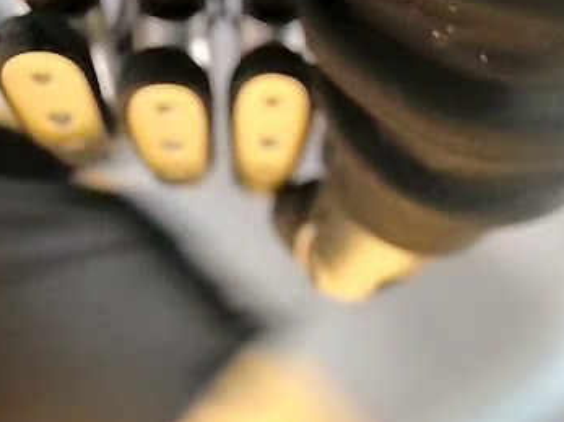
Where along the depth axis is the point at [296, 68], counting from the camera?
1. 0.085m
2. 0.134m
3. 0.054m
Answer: 1
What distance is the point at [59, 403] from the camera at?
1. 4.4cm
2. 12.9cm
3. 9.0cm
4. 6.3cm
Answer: 2
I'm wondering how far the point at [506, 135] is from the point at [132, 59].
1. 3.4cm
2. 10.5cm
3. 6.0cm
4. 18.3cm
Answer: 3
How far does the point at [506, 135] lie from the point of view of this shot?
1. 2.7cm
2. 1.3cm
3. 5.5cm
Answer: 3
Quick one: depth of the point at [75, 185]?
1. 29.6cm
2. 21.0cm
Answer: 2
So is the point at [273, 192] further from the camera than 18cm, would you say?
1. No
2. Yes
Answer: 1
